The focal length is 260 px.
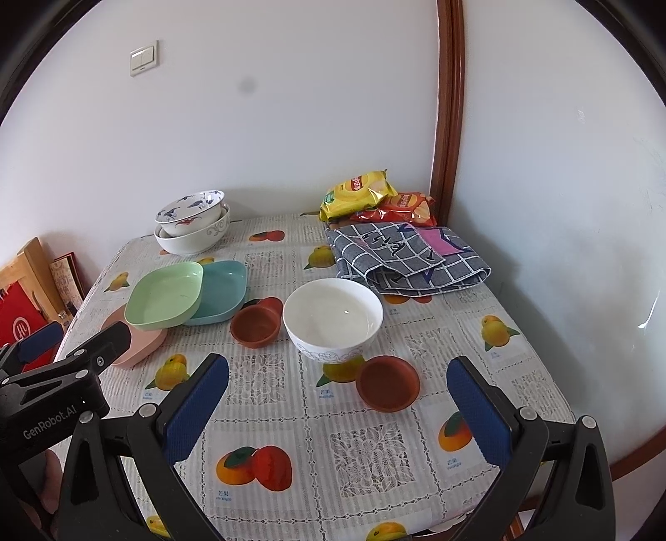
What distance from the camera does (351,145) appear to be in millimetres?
613

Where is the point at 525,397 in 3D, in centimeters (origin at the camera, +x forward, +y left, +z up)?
(25.6, -25.6, -15.5)

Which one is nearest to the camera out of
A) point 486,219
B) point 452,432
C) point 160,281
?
point 452,432

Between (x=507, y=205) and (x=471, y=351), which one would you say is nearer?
(x=471, y=351)

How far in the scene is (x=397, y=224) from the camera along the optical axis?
503 millimetres

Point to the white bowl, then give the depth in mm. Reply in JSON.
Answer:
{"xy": [333, 318], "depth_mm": 360}

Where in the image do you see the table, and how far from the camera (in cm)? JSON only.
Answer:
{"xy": [375, 458], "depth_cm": 22.5}

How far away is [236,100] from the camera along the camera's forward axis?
47.6 centimetres

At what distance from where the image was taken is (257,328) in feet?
1.15

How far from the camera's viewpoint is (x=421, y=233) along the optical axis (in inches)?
19.43

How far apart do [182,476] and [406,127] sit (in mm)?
853

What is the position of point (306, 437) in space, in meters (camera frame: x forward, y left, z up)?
(0.243, 0.035, -0.167)

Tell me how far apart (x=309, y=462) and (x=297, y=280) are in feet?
0.99

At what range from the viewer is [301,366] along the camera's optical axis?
1.045ft

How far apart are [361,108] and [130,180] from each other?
0.67 meters

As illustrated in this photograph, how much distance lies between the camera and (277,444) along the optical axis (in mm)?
235

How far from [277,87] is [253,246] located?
408 mm

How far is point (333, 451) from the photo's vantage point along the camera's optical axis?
23.1cm

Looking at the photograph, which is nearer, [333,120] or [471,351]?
[471,351]
